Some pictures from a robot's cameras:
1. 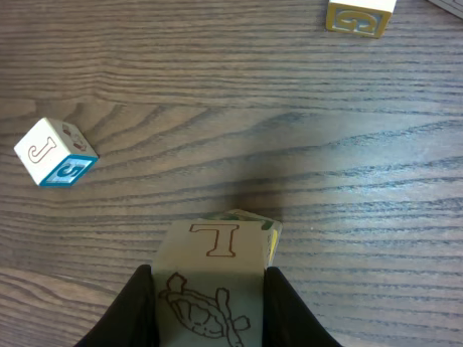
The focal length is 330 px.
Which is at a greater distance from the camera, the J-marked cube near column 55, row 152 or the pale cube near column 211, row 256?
the J-marked cube
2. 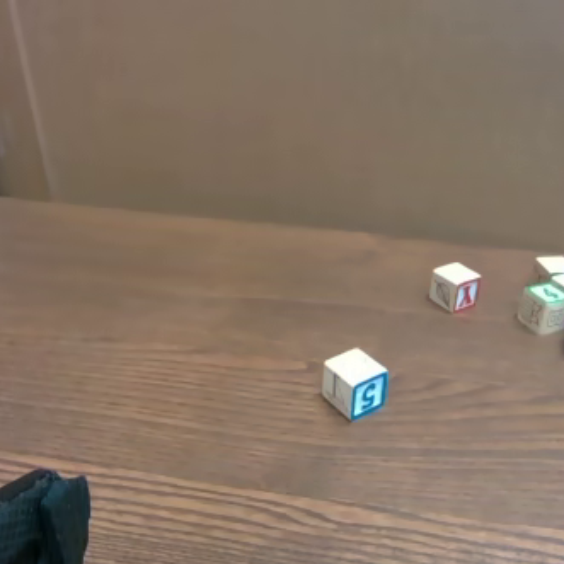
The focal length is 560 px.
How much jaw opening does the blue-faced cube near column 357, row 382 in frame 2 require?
roughly 4.6 centimetres
